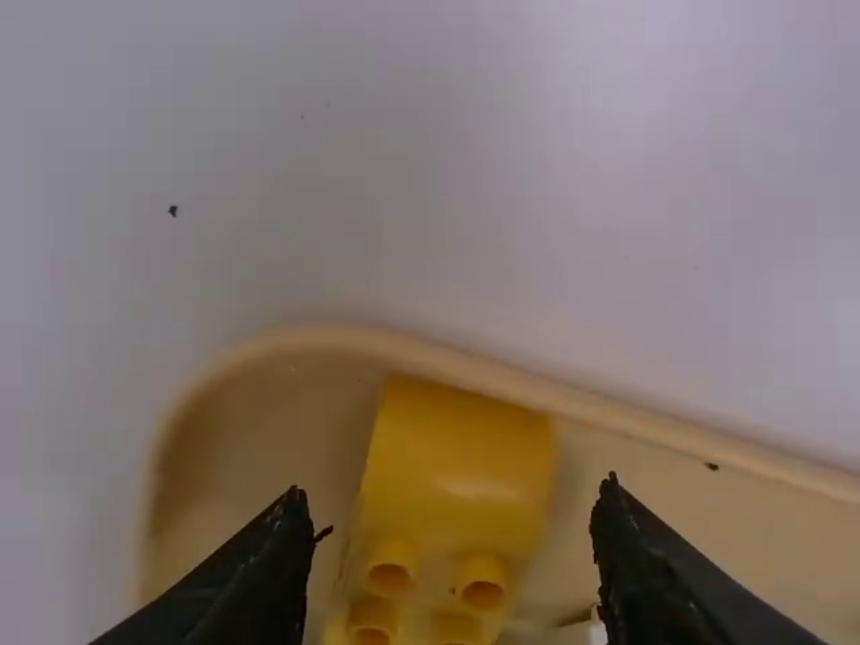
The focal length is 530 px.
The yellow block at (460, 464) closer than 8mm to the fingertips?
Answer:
Nope.
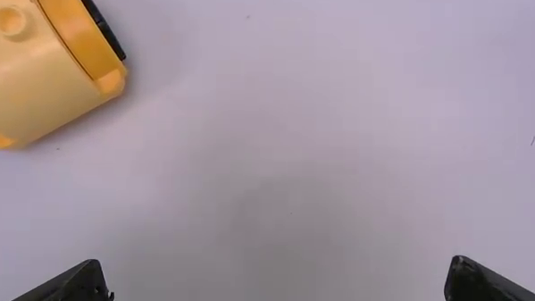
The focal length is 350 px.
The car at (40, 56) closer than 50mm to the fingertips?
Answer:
Nope.
